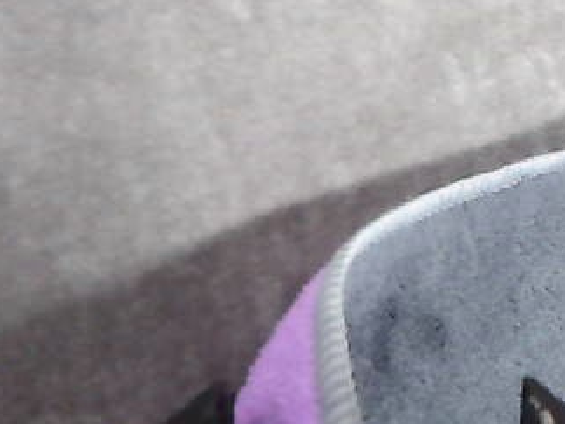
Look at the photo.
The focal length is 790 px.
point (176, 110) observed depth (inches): 6.4
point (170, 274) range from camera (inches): 6.1
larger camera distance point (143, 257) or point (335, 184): point (335, 184)
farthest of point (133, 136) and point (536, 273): point (536, 273)
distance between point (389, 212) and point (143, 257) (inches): 2.3
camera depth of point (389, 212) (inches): 7.2
